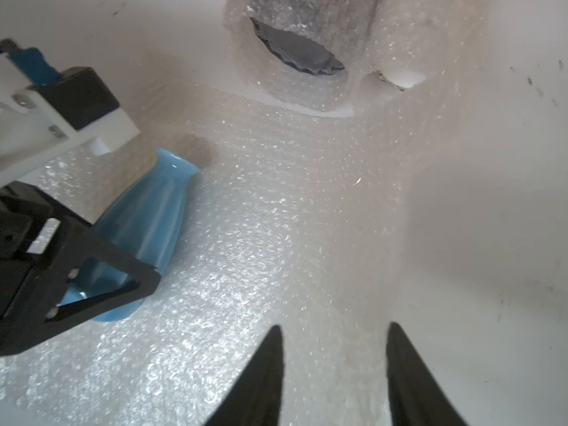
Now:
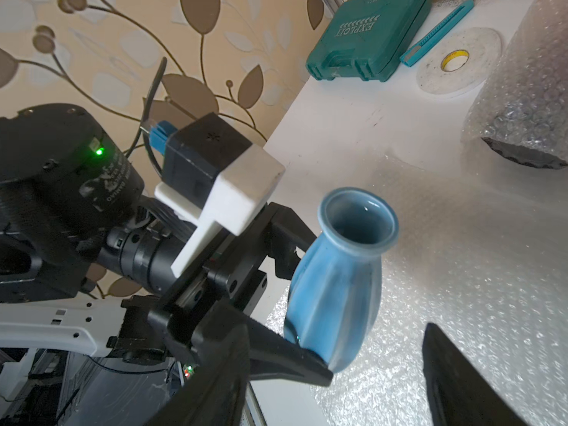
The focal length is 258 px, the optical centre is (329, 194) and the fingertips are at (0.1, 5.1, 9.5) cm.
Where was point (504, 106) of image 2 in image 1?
out of view
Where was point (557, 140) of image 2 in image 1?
[322, 26]
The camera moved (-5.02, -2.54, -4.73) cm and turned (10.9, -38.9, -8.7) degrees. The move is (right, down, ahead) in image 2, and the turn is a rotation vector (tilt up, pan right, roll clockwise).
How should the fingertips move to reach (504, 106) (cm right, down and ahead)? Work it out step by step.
Match in image 1: out of view, so can't triangulate
Depth ≈ 22.3 cm
Right of the camera ≈ 15.2 cm
Down from the camera ≈ -7.1 cm
Offset = (right, down, depth) − fingertips = (15.2, -7.1, 22.3) − (0.1, 5.1, 9.5) = (15.1, -12.2, 12.8) cm
Would closing now pinch that exact spot? no
